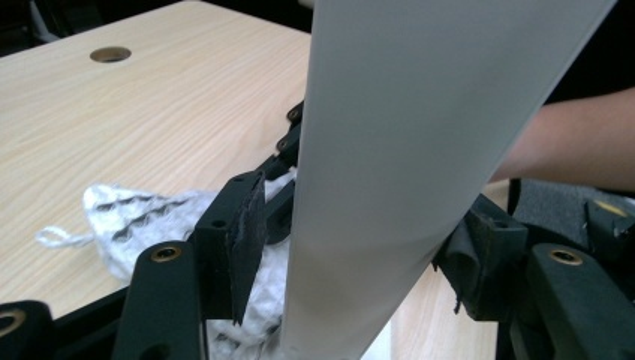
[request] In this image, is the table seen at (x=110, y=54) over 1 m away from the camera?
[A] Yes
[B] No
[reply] B
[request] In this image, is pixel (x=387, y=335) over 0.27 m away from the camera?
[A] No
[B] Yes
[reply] A
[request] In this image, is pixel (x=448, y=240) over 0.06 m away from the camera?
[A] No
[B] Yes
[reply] B
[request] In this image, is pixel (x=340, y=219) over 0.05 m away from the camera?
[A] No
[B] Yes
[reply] B
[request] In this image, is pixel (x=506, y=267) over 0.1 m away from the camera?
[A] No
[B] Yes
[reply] A
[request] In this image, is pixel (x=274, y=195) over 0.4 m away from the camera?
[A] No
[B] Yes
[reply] A
